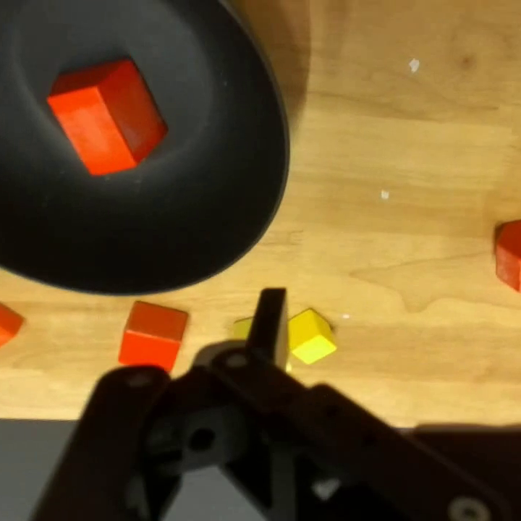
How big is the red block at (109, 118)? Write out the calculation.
True span ≈ 4.8 cm
Opposite edges: (84, 69), (135, 166)
Apparent span = √((135 - 84)² + (166 - 69)²) = 110 px
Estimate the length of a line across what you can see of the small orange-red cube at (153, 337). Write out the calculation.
True span ≈ 3.6 cm
Opposite edges: (125, 330), (180, 344)
Apparent span = √((180 - 125)² + (344 - 330)²) = 57 px
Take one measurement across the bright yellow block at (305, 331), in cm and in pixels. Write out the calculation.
True span ≈ 3.6 cm
Opposite edges: (297, 315), (320, 358)
Apparent span = √((320 - 297)² + (358 - 315)²) = 49 px
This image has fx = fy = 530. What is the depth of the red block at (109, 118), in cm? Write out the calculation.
Distance = focal length × true span / apparent span = 530 × 4.8 / 110 = 23.1 cm
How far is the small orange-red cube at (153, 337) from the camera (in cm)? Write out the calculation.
Distance = focal length × true span / apparent span = 530 × 3.6 / 57 = 33.5 cm
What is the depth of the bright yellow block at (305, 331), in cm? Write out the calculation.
Distance = focal length × true span / apparent span = 530 × 3.6 / 49 = 38.9 cm
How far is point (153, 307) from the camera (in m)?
0.367
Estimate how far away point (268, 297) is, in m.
0.145
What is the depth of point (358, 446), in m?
0.082
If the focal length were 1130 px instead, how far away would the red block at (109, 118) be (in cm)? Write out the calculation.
Distance = focal length × true span / apparent span = 1130 × 4.8 / 110 = 49.3 cm
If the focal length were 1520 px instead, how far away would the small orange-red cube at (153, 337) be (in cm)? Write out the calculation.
Distance = focal length × true span / apparent span = 1520 × 3.6 / 57 = 96.0 cm
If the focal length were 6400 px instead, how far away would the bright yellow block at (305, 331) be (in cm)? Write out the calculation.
Distance = focal length × true span / apparent span = 6400 × 3.6 / 49 = 470.2 cm
